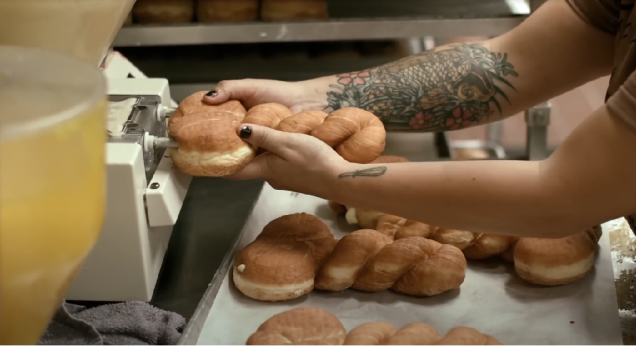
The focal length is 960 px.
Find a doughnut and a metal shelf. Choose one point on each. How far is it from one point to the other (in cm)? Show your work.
Doughnut: pixel (341, 263), depth ≈ 97.2 cm
Metal shelf: pixel (313, 31), depth ≈ 129.9 cm
Difference across the image ≈ 28.4 cm
Depth difference = 129.9 - 97.2 = 32.7 cm
Straight-line distance = √(difference across the image² + depth difference²) = √(28.4² + 32.7²) = 43.3 cm
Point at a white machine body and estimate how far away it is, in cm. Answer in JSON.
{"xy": [132, 191], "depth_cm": 90.7}
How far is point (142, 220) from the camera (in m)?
0.926
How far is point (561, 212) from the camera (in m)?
0.874
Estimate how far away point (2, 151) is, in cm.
61.5
